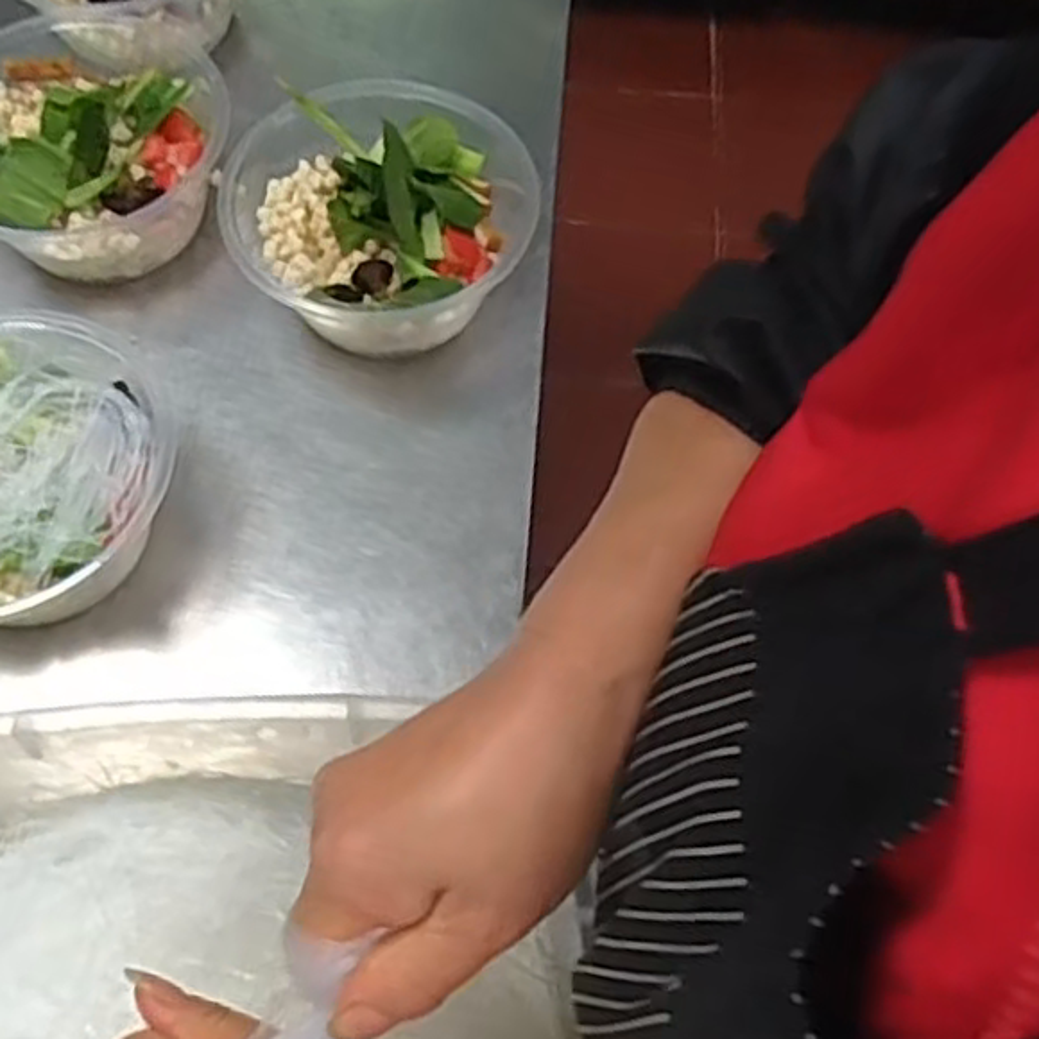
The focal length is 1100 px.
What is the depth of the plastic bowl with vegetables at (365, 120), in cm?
62.3
